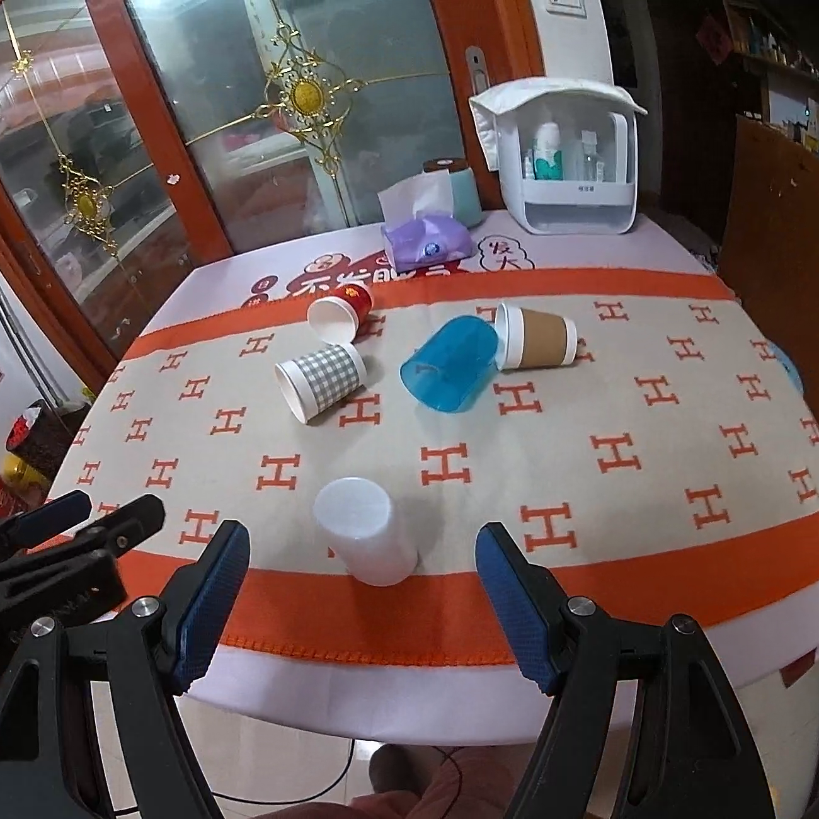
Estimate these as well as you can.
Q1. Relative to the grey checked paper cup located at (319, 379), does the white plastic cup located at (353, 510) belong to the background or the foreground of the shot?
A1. The foreground

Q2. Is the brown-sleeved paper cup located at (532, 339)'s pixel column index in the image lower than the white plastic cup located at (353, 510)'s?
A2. No

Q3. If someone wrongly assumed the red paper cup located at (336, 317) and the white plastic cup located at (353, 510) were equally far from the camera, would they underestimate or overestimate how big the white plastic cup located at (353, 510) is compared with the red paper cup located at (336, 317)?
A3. Overestimate

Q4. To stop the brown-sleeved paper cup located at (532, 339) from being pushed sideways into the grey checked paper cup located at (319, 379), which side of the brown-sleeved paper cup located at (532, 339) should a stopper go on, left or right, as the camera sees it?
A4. Left

